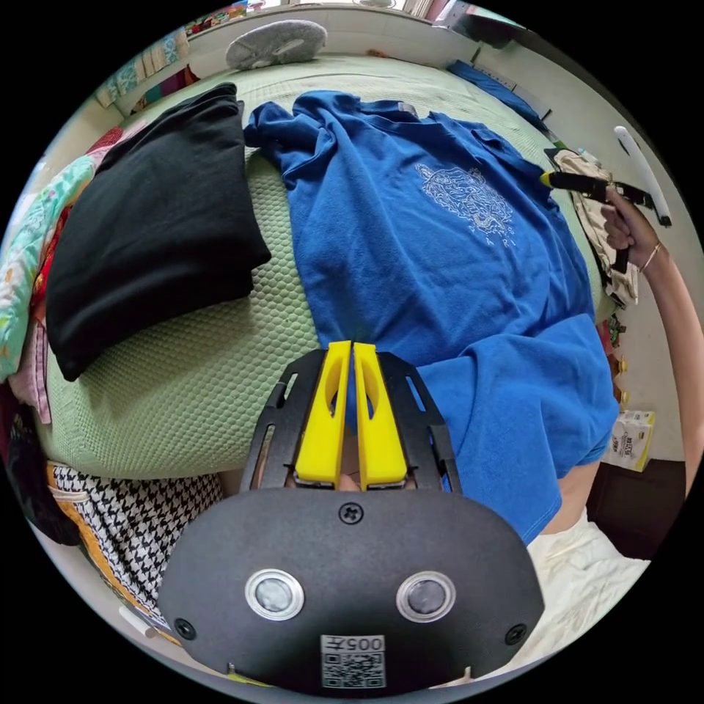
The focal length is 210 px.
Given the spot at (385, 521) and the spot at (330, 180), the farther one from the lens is the spot at (330, 180).
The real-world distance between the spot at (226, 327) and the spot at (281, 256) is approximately 7.1 centimetres.
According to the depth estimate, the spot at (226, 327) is 14.1 centimetres from the camera.
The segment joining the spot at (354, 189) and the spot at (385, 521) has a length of 20.1 centimetres.
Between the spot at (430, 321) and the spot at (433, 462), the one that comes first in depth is the spot at (433, 462).
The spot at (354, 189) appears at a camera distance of 13.5 centimetres.
